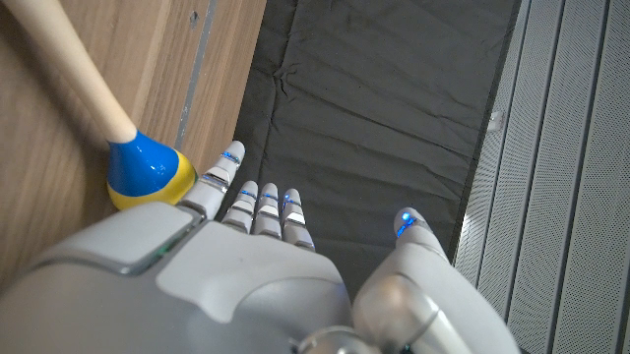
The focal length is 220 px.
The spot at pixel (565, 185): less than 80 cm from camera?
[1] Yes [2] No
[2] No
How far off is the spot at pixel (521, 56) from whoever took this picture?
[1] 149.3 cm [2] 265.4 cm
[1] 149.3 cm
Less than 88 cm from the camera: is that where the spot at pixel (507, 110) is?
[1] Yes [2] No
[2] No
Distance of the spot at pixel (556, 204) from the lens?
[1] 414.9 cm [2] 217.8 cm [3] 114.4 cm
[3] 114.4 cm
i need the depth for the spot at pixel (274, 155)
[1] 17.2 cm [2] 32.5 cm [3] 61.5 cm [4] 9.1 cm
[3] 61.5 cm
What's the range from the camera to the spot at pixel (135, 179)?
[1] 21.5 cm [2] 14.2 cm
[2] 14.2 cm
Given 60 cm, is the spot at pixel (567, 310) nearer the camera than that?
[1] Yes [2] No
[2] No
